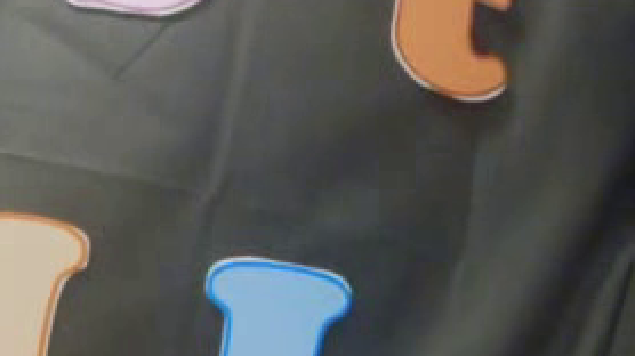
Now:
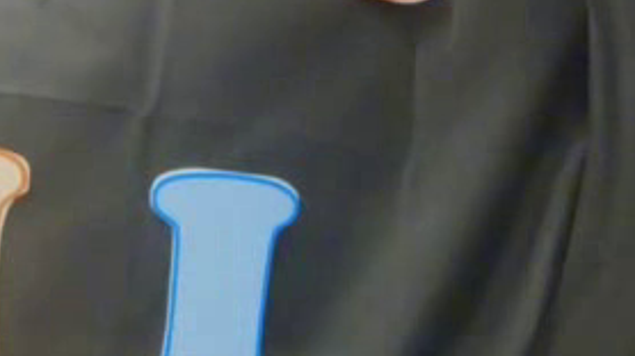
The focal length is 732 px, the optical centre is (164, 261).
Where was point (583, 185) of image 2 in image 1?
[628, 288]
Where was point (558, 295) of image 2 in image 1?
out of view
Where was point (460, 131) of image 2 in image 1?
[513, 229]
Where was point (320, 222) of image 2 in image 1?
[371, 316]
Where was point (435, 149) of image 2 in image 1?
[487, 246]
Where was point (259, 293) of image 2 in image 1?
out of view
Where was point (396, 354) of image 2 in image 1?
out of view
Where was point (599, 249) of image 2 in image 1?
out of view
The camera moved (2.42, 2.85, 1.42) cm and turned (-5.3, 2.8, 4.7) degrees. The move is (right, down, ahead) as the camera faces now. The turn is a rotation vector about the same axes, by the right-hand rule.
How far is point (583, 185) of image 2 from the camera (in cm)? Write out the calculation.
Same point in image 1: (628, 288)
Lens distortion: too large to triangulate
Estimated depth ≈ 90.6 cm
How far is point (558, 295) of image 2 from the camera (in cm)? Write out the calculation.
Same point in image 1: out of view, so can't triangulate
Estimated depth ≈ 91.9 cm
